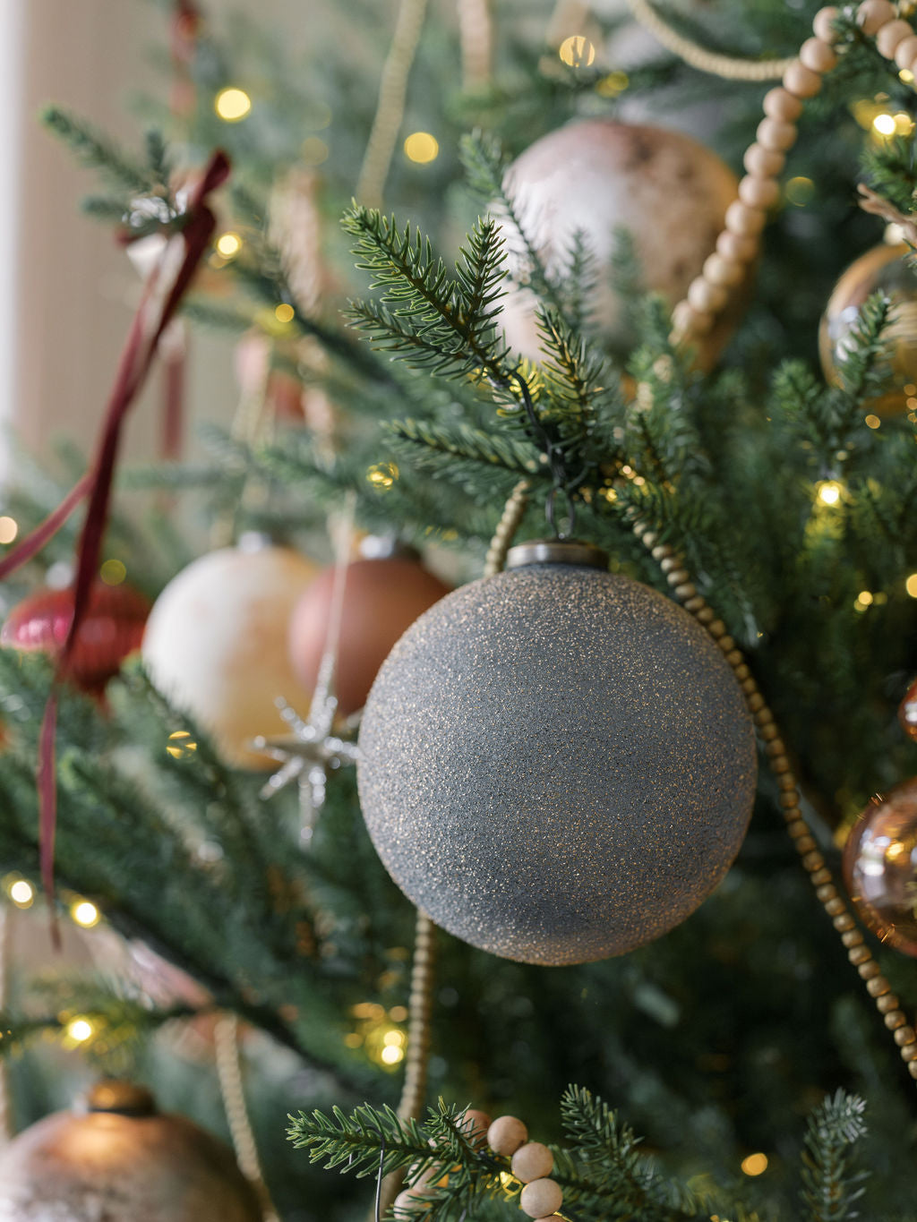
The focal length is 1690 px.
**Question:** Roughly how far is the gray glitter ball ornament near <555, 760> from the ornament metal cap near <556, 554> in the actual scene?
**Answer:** 4.9 centimeters

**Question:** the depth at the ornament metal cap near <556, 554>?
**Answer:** 34.8 centimeters

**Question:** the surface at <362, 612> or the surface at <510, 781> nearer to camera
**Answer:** The surface at <510, 781>

